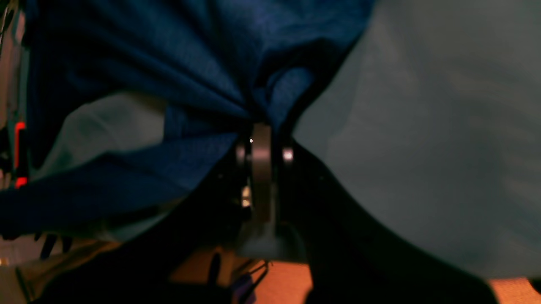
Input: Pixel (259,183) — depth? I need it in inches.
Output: 3.8
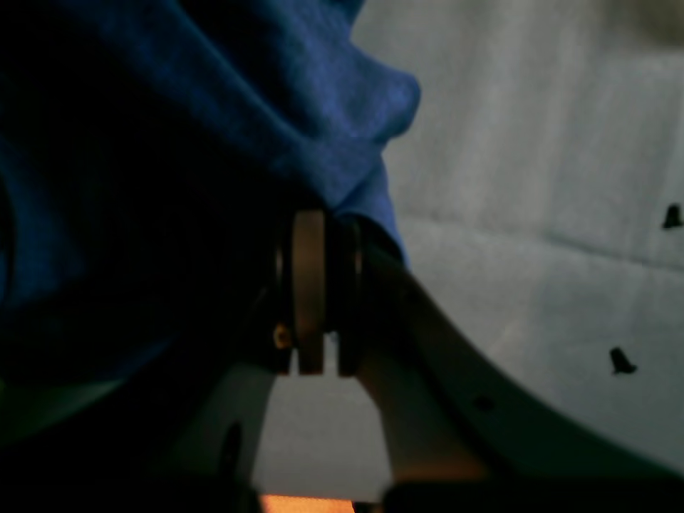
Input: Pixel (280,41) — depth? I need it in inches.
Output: 4.7
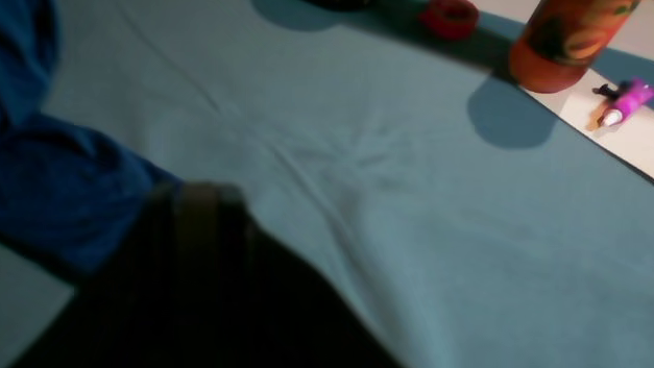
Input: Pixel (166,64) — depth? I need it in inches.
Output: 18.4
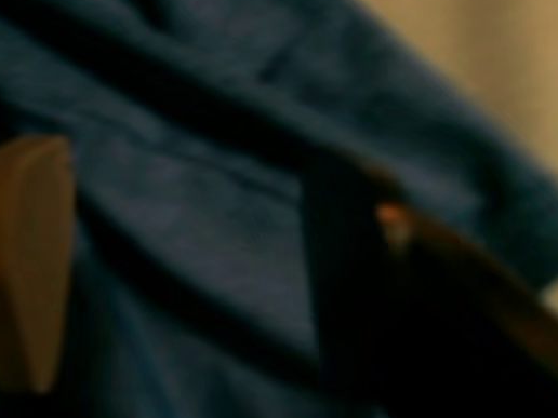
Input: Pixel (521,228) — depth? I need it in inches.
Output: 7.5
